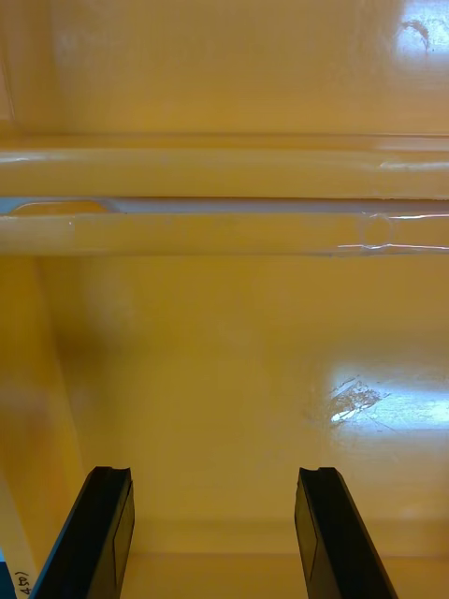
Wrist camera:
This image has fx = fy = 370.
Query: depth of point (420, 307)
Answer in meters.
Result: 0.208
Query: Is point (145, 278) less than 0.3 m from the camera? True or false?
Result: True.
Query: Point (91, 295) or point (407, 574): which one is farther away from the camera?
Result: point (407, 574)
